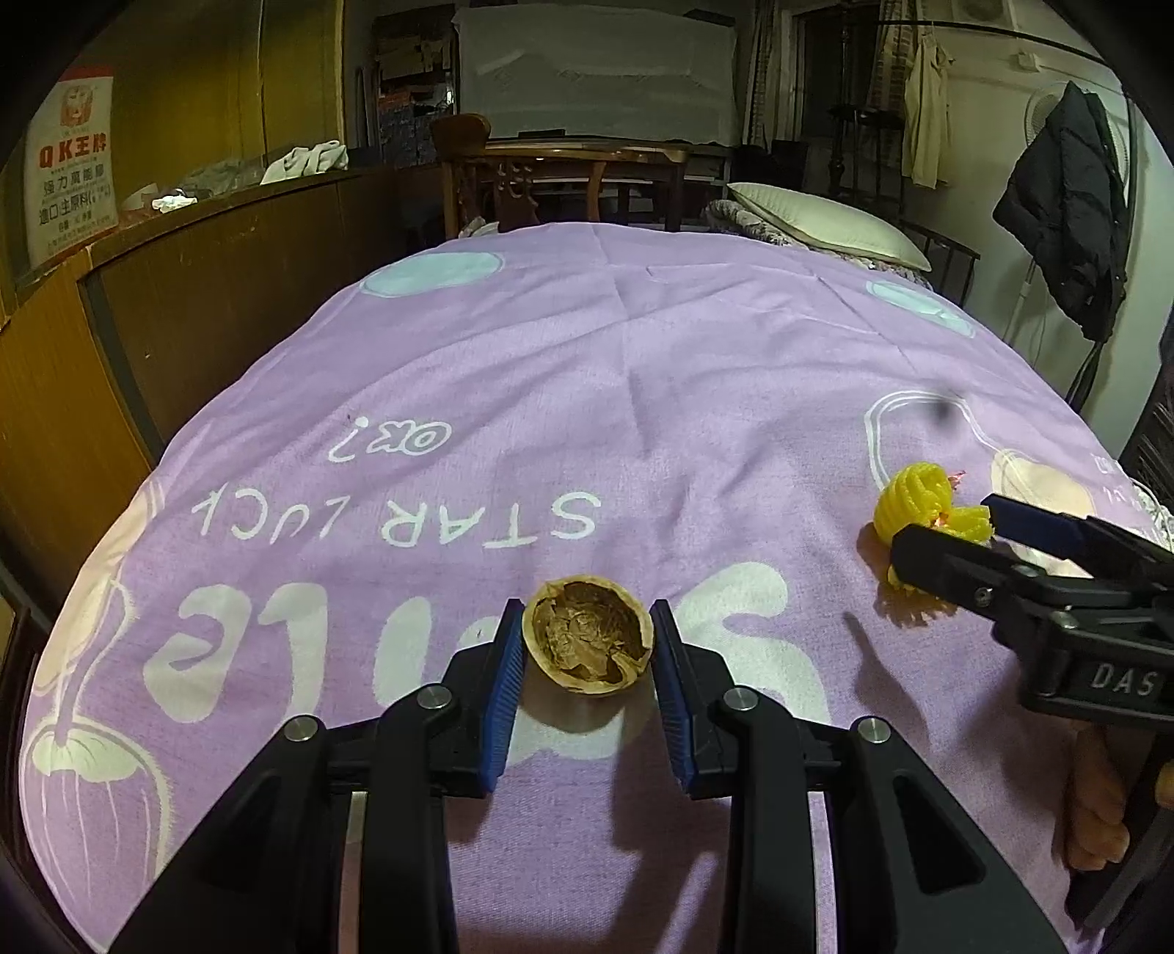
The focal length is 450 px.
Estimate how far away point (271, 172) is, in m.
0.47
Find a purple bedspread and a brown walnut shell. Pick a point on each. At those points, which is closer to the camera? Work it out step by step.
Purple bedspread: at (623, 367), depth: about 24.5 cm
Brown walnut shell: at (587, 635), depth: about 12.0 cm
Compare the depths: 12.0 < 24.5
Answer: brown walnut shell
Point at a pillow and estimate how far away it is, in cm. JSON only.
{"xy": [821, 228], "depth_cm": 99.2}
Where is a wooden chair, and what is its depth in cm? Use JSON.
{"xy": [514, 175], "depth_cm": 83.4}
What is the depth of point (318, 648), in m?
0.12
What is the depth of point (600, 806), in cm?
9.6
